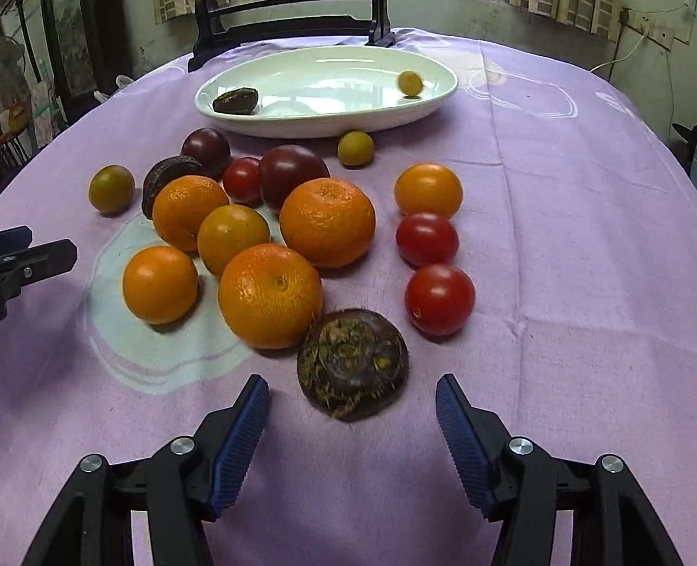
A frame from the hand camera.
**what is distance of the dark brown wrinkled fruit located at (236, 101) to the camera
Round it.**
26 centimeters.

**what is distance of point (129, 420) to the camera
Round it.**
12 centimeters.

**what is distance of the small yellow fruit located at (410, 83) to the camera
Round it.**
28 centimeters.

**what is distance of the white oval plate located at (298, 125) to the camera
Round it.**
21 centimeters.

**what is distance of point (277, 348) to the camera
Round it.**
13 centimeters.

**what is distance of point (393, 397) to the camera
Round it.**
11 centimeters.

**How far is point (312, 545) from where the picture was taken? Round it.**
9 centimeters.

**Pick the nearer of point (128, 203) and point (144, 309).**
Point (144, 309).

